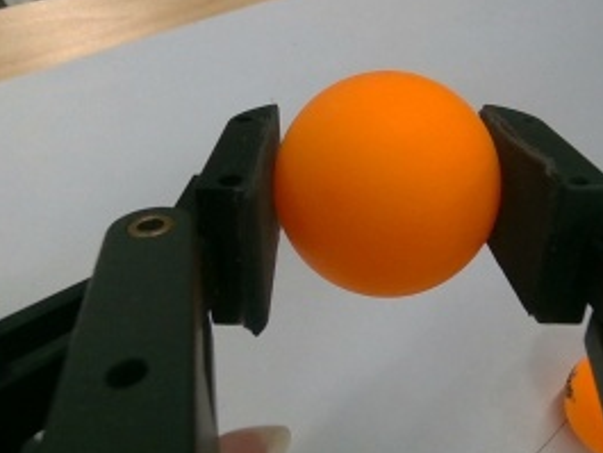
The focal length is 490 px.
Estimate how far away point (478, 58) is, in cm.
34.1
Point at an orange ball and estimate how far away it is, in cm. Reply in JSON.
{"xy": [385, 171], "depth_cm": 9.0}
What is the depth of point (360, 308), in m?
0.213
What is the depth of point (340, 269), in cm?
9.8
